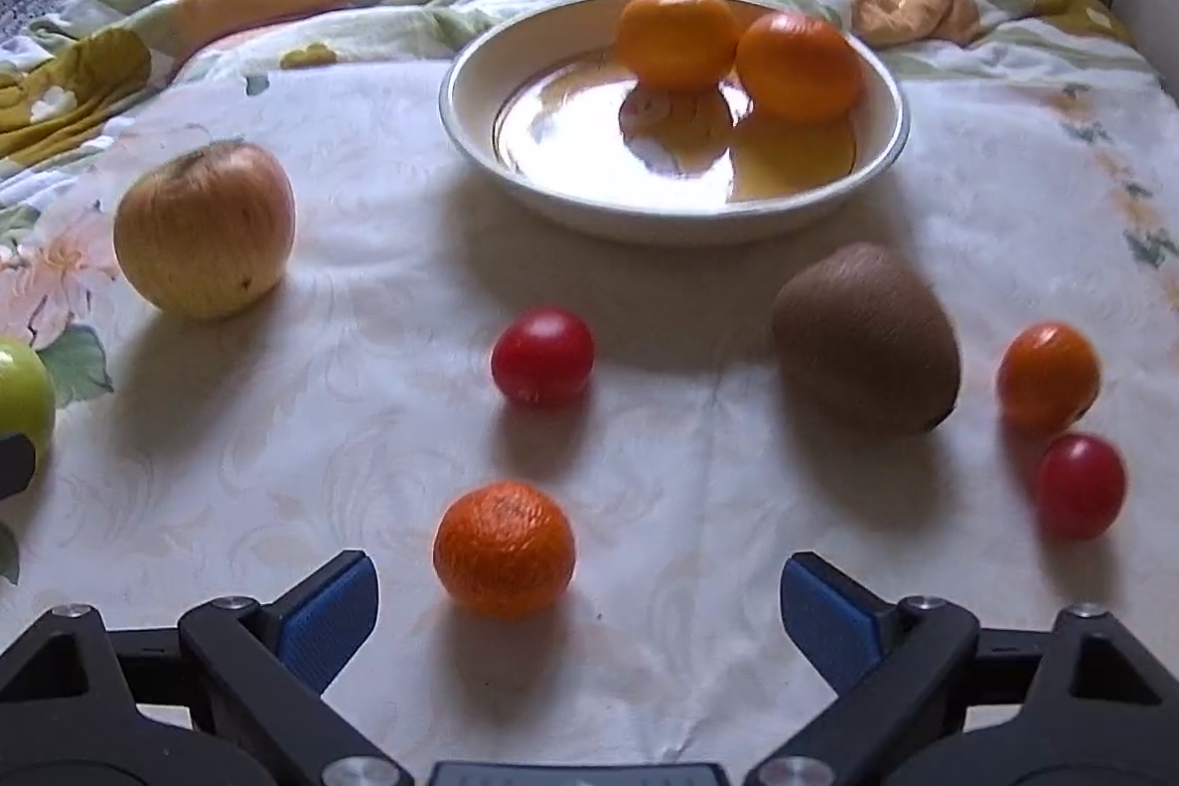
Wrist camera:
Input: Ignoring horizontal offset, is the small mandarin at pixel <503, 549> down or up from the yellow-red apple at pixel <205, 229> in the frame?
Output: down
Input: When the cream bowl at pixel <764, 213> is moved to the yellow-red apple at pixel <205, 229>, does it go right or left in the photo?
Output: left
Input: Which direction, right or left, gets the kiwi at pixel <863, 336> over to the small mandarin at pixel <503, 549>?
Output: left
